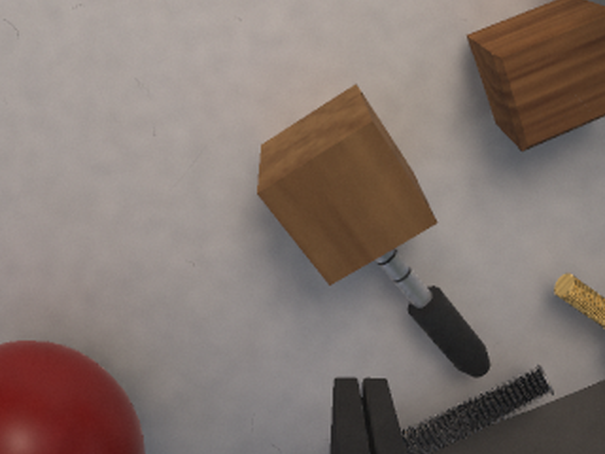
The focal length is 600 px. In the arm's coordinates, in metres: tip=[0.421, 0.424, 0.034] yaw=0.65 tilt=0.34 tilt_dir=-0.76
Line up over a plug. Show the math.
Plug: pixel (437, 318)
Spot straight below the gripper: (333, 252)
Gap right in the picture ≈ 0.029 m
Gap up in the picture ≈ -0.016 m
Picture right, in the arm's axes = (cos(yaw), sin(yaw)) = (cos(0.65), sin(0.65)) = (0.796, 0.605)
Picture up, in the arm's axes = (-sin(yaw), cos(yaw)) = (-0.605, 0.796)
Move = gap right · picture right + gap up · picture up = 0.029 · (0.796, 0.605) + (-0.016) · (-0.605, 0.796) = (0.033, 0.005) m
Target = tip + move = (0.421, 0.424) + (0.033, 0.005) = (0.454, 0.429) m
Length of the move = √(0.033² + 0.005²) = 0.033 m
Already lined up (within 0.02 m)? 0.033 ≥ 0.02, so no
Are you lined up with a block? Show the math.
Block: pixel (343, 186)
Spot straight below the gripper: (333, 252)
Gap right in the picture ≈ -0.002 m
Gap up in the picture ≈ 0.034 m
Picture right, in the arm's axes = (cos(yaw), sin(yaw)) = (cos(0.65), sin(0.65)) = (0.796, 0.605)
Picture up, in the arm's axes = (-sin(yaw), cos(yaw)) = (-0.605, 0.796)
Move = gap right · picture right + gap up · picture up = -0.002 · (0.796, 0.605) + 0.034 · (-0.605, 0.796) = (-0.022, 0.026) m
Target = tip + move = (0.421, 0.424) + (-0.022, 0.026) = (0.399, 0.450) m
Length of the move = √((-0.022)² + 0.026²) = 0.034 m
Lined up (within 0.02 m)? 0.034 ≥ 0.02, so no
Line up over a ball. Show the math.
Ball: pixel (36, 449)
Spot straight below the gripper: (333, 252)
Gap right in the picture ≈ -0.076 m
Gap up in the picture ≈ -0.027 m
Picture right, in the arm's axes = (cos(yaw), sin(yaw)) = (cos(0.65), sin(0.65)) = (0.796, 0.605)
Picture up, in the arm's axes = (-sin(yaw), cos(yaw)) = (-0.605, 0.796)
Move = gap right · picture right + gap up · picture up = -0.076 · (0.796, 0.605) + (-0.027) · (-0.605, 0.796) = (-0.044, -0.067) m
Target = tip + move = (0.421, 0.424) + (-0.044, -0.067) = (0.377, 0.357) m
Length of the move = √((-0.044)² + (-0.067)²) = 0.080 m
Already lined up (within 0.02 m)? 0.080 ≥ 0.02, so no
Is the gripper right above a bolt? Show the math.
Bolt: pixel (475, 415)
Spot straight below the gripper: (333, 252)
Gap right in the picture ≈ 0.046 m
Gap up in the picture ≈ -0.052 m
Picture right, in the arm's axes = (cos(yaw), sin(yaw)) = (cos(0.65), sin(0.65)) = (0.796, 0.605)
Picture up, in the arm's axes = (-sin(yaw), cos(yaw)) = (-0.605, 0.796)
Move = gap right · picture right + gap up · picture up = 0.046 · (0.796, 0.605) + (-0.052) · (-0.605, 0.796) = (0.068, -0.014) m
Target = tip + move = (0.421, 0.424) + (0.068, -0.014) = (0.489, 0.410) m
Length of the move = √(0.068² + (-0.014)²) = 0.069 m
Lined up (within 0.02 m)? 0.069 ≥ 0.02, so no
